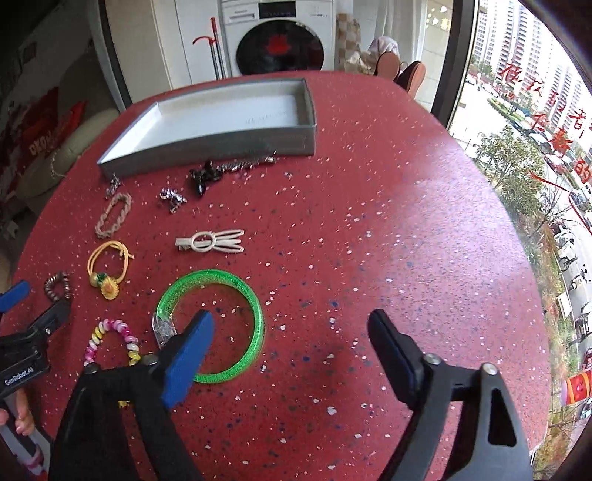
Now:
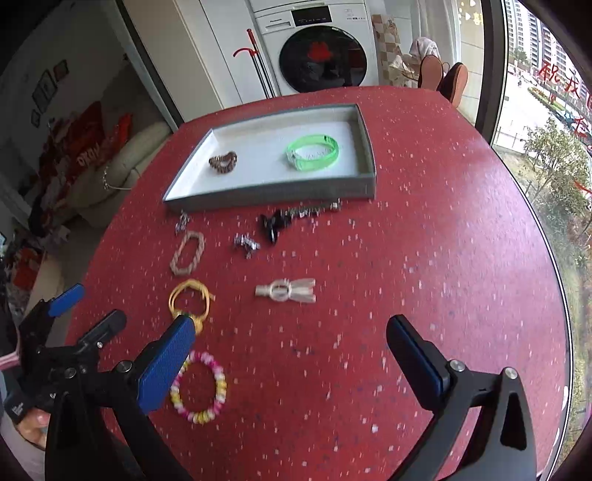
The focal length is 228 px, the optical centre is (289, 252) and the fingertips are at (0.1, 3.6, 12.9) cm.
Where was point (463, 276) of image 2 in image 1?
[417, 229]
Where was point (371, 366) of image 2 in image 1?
[317, 328]
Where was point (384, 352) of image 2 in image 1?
[331, 309]
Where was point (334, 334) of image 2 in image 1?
[266, 290]
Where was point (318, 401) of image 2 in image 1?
[251, 377]
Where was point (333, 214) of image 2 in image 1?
[268, 168]
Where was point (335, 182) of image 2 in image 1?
[271, 134]
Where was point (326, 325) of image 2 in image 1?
[256, 279]
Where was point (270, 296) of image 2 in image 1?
[192, 248]
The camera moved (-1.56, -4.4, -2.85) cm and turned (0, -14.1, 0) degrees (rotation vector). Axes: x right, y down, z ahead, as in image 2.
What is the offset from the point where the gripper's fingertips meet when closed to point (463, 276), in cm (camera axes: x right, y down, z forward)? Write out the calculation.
In image 1: (417, 229)
Lens distortion: too large to triangulate
Depth ≈ 17.1 cm
Right of the camera ≈ 16.6 cm
Down from the camera ≈ 2.4 cm
From the fingertips = (right, down, depth) − fingertips = (16.6, 2.4, 17.1) − (0.1, 3.6, 12.9) = (16.5, -1.2, 4.2) cm
If I closed now, would that point be between the fingertips? no
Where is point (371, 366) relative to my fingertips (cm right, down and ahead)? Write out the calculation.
In image 1: (317, 328)
Lens distortion: too large to triangulate
Depth ≈ 15.7 cm
Right of the camera ≈ 6.5 cm
Down from the camera ≈ 9.1 cm
From the fingertips = (right, down, depth) − fingertips = (6.5, 9.1, 15.7) − (0.1, 3.6, 12.9) = (6.4, 5.5, 2.8) cm
If I closed now, would that point be between the fingertips? no
